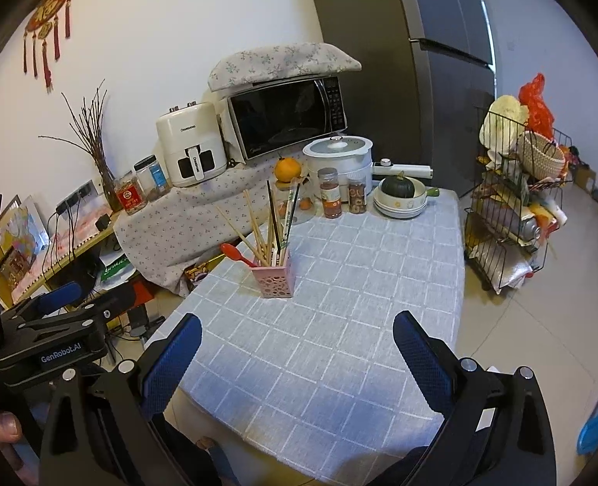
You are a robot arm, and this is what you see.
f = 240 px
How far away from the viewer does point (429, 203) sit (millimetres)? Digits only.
699
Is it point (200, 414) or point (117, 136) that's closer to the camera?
point (200, 414)
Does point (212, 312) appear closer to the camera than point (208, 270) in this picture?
yes
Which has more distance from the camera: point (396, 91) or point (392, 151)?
point (392, 151)
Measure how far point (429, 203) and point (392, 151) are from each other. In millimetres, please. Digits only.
390
